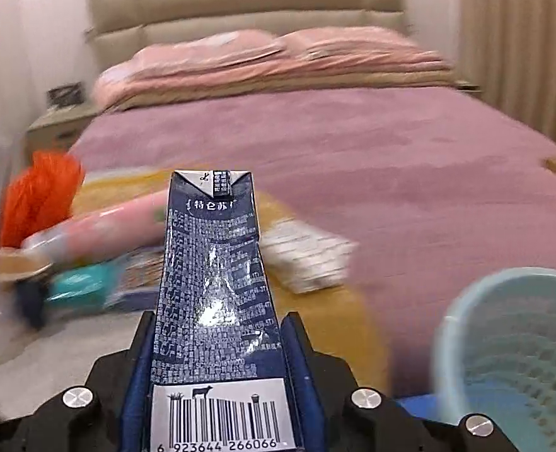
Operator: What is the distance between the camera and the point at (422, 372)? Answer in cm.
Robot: 48.8 cm
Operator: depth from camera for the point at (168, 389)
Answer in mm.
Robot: 91 mm
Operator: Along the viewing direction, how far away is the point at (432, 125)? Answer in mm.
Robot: 1221 mm
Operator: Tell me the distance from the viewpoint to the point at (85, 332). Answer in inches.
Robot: 10.4 in
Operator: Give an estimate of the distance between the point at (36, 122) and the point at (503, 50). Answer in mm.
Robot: 2818 mm
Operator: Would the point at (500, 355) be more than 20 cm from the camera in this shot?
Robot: Yes
